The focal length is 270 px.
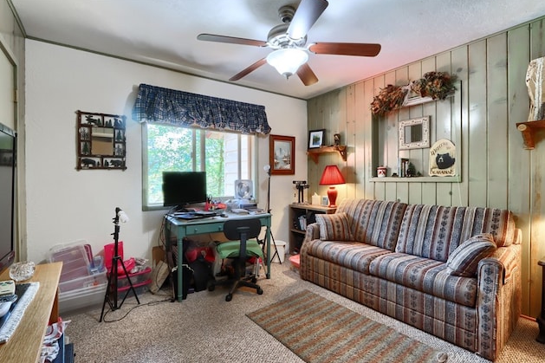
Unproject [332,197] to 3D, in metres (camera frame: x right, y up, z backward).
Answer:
(0.83, -0.23, -3.81)

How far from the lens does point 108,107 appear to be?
2.85 metres

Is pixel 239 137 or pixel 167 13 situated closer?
pixel 167 13

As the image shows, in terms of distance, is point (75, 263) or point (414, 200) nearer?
point (75, 263)

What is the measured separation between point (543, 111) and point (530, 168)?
0.50m

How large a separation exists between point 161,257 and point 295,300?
1.62 meters

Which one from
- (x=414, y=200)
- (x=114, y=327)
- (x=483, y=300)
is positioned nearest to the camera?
(x=483, y=300)

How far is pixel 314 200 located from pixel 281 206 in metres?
0.53

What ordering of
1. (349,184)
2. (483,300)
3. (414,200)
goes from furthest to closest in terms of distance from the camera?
(349,184)
(414,200)
(483,300)

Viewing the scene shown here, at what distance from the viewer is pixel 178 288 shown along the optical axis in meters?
2.68

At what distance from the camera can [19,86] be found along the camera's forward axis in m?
2.29

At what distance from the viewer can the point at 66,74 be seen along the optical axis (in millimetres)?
2624

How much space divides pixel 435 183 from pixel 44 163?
3.97 m

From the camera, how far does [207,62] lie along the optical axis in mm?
3055

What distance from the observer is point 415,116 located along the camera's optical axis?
10.5 ft

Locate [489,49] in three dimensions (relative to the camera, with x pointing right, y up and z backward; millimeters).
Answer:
(2033, 1238, -2562)

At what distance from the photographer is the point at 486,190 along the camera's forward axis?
8.62 feet

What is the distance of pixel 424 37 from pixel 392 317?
2575 mm

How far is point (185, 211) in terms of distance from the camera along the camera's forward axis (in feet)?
10.1

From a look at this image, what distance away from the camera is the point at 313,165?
14.8ft

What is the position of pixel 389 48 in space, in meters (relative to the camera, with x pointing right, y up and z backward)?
(1.19, 1.35, -2.77)

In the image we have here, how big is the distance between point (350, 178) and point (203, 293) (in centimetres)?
243

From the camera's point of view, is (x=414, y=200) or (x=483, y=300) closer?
(x=483, y=300)
